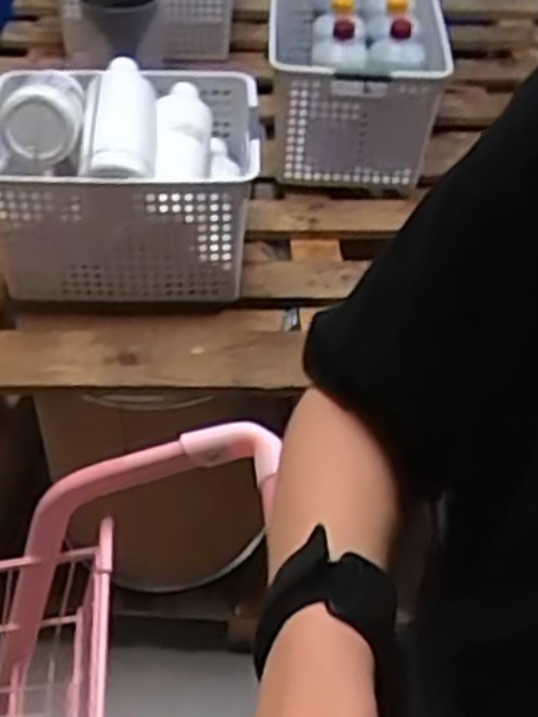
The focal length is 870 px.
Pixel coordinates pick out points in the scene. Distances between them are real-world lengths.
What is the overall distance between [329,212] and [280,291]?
0.183m

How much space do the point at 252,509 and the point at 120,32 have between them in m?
0.826

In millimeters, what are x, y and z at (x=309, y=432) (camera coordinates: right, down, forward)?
(20, 36, 426)

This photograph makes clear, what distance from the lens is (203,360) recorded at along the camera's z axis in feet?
3.582

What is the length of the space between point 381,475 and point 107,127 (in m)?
0.810

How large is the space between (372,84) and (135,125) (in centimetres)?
34.8

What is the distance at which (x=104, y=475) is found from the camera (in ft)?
2.370

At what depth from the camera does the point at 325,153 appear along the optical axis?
51.58 inches

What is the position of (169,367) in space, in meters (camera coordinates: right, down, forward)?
(-0.124, 0.011, 1.088)

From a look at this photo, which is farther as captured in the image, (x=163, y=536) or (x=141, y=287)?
(x=163, y=536)

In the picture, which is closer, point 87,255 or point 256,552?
point 87,255

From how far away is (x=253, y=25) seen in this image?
1779mm

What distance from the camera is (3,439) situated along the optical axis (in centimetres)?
117.8

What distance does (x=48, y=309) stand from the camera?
1.182 meters

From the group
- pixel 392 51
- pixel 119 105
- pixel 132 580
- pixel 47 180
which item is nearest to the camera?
pixel 47 180

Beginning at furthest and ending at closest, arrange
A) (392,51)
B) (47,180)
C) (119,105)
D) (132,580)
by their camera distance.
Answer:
(132,580) > (392,51) > (119,105) > (47,180)

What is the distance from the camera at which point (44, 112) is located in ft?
3.233

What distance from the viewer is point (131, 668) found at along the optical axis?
56.19 inches

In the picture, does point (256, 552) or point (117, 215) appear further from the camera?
point (256, 552)

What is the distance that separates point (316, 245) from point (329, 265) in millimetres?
54

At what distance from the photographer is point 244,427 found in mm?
714

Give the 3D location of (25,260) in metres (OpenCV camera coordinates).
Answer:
(-0.314, -0.126, 1.115)

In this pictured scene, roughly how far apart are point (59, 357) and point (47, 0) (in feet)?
3.446
